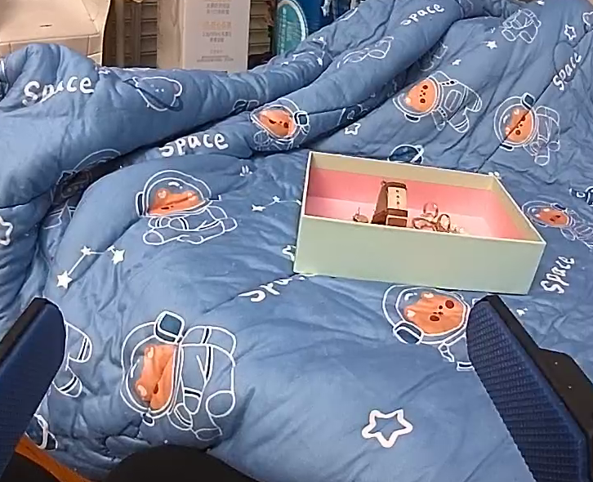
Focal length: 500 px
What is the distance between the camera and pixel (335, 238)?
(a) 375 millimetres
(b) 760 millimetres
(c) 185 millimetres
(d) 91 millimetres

(a)

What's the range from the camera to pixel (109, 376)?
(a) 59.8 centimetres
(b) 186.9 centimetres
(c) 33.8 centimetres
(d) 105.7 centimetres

(c)

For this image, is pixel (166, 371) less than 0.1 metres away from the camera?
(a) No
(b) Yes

(a)

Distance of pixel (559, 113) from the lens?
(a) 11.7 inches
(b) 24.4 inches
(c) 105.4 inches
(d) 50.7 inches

(b)

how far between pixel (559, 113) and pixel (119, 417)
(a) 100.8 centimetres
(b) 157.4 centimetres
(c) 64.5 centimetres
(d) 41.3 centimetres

(c)

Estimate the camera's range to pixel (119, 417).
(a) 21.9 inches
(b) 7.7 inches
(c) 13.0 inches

(c)

